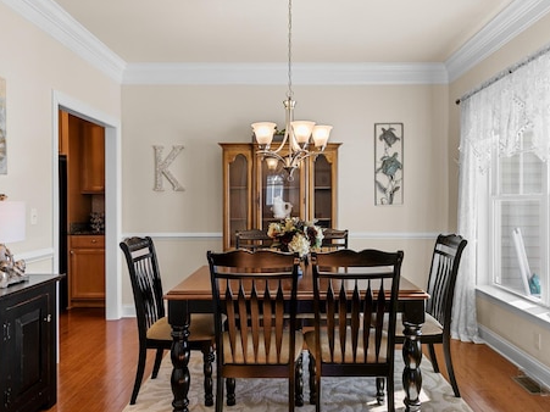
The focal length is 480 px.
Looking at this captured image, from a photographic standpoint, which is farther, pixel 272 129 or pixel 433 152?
pixel 433 152

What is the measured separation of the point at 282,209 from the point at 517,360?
2.36m

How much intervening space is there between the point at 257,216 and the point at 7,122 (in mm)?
2420

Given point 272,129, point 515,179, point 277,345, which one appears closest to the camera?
point 277,345

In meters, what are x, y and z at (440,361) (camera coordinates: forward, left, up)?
(3.83, -1.32, -1.24)

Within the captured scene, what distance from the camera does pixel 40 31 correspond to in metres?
3.51

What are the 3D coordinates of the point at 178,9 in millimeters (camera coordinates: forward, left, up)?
(3569, 726, 1487)

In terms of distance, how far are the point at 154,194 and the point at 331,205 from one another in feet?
6.32

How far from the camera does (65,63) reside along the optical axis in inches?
154

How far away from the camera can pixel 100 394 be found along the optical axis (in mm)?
3231

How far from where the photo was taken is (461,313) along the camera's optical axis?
4356mm

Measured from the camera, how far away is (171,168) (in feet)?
17.1

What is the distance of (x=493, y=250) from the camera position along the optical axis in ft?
14.2

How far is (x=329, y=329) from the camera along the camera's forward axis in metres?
2.43

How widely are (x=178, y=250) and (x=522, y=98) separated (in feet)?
11.9

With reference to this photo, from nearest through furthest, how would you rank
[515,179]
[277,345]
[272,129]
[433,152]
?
[277,345] < [272,129] < [515,179] < [433,152]

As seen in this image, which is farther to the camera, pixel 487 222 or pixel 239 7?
pixel 487 222

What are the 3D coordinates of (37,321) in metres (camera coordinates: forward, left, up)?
(2.81, 1.37, -0.66)

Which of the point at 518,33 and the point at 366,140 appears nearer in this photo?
the point at 518,33

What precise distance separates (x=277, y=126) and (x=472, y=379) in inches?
121

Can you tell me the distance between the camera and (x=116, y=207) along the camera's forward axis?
5.12 m

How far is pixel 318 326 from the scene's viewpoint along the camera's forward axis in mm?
2384

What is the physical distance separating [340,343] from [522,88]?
89.4 inches
